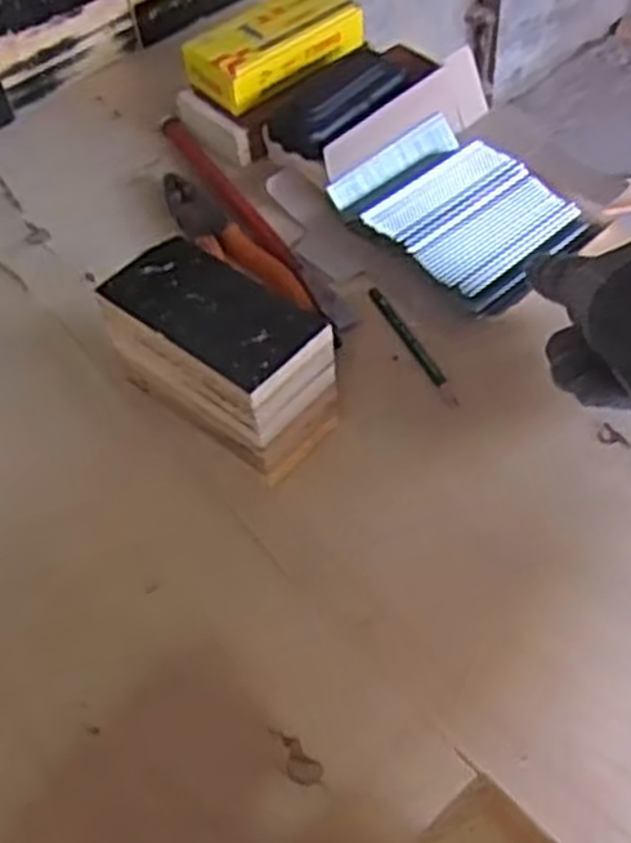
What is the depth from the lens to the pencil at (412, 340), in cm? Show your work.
Edge pixels: (370, 287), (457, 404)
Physical span parallel to the image plane ≈ 9.1 cm
Span in pixels = √((457 - 370)² + (404 - 287)²) = 146 px
Focal length ≈ 950 px
Distance from the camera = focal length × physical span / span in pixels = 950 × 9.1 / 146 = 59.2 cm
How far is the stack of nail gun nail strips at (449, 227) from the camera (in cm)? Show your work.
Edge pixels: (348, 174), (525, 296)
Physical span parallel to the image plane ≈ 14.6 cm
Span in pixels = √((525 - 348)² + (296 - 174)²) = 215 px
Distance from the camera = focal length × physical span / span in pixels = 950 × 14.6 / 215 = 64.5 cm
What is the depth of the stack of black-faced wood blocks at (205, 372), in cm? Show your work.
Edge pixels: (118, 269), (331, 429)
Physical span parallel to the image plane ≈ 15.0 cm
Span in pixels = √((331 - 118)² + (429 - 269)²) = 266 px
Distance from the camera = focal length × physical span / span in pixels = 950 × 15.0 / 266 = 53.6 cm
